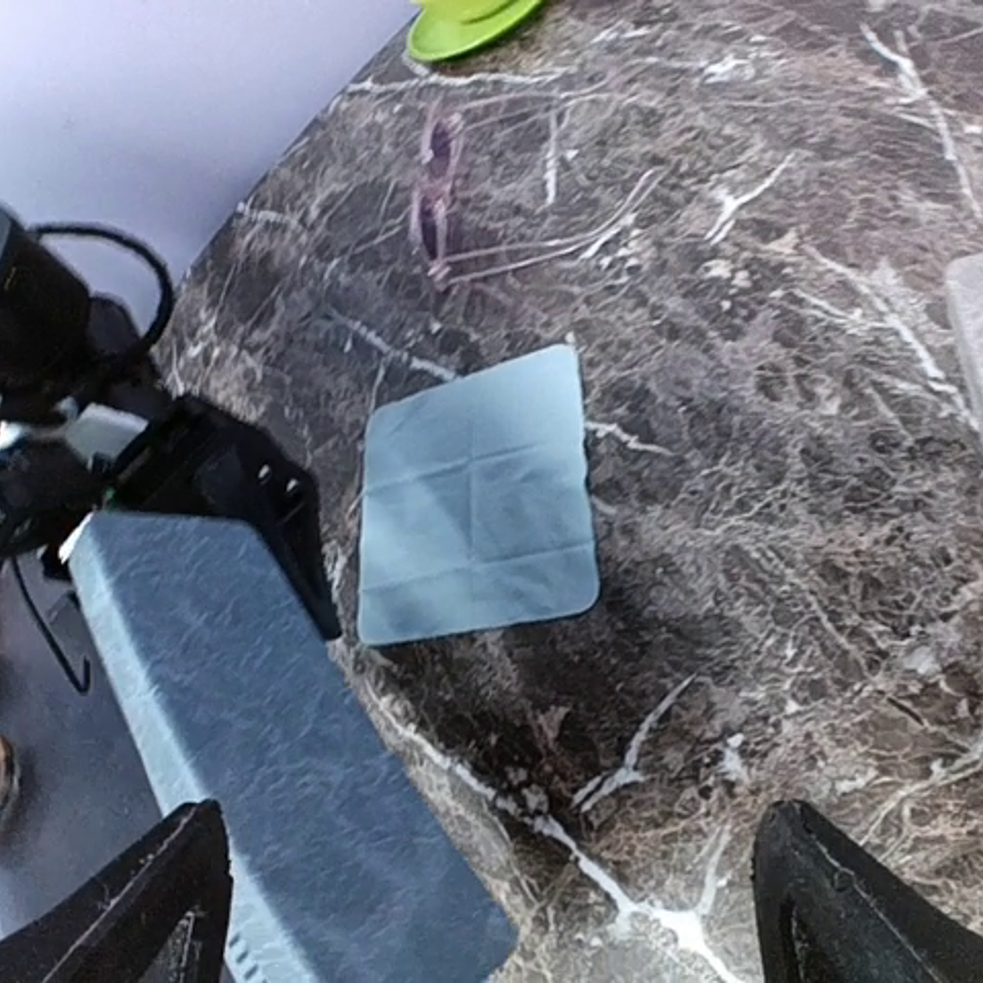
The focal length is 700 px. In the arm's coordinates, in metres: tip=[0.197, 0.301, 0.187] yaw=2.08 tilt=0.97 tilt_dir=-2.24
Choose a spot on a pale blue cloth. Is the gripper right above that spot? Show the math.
Pale blue cloth: at (478, 527)
Spot straight below the gripper: (730, 800)
Offset right in the image ≈ -0.110 m
Offset up in the image ≈ 0.133 m
Image right, in the arm's axes = (cos(yaw), sin(yaw)) = (cos(2.08), sin(2.08)) = (-0.487, 0.873)
Image up, in the arm's axes = (-sin(yaw), cos(yaw)) = (-0.873, -0.487)
Move = offset right * image right + offset up * image up = -0.110 * (-0.487, 0.873) + 0.133 * (-0.873, -0.487) = (-0.063, -0.161) m
New position = tip + move = (0.197, 0.301) + (-0.063, -0.161) = (0.134, 0.140) m
Distance to move = sqrt((-0.063)^2 + (-0.161)^2) = 0.173 m
Lined up (within 0.02 m)? 0.173 >= 0.02, so no
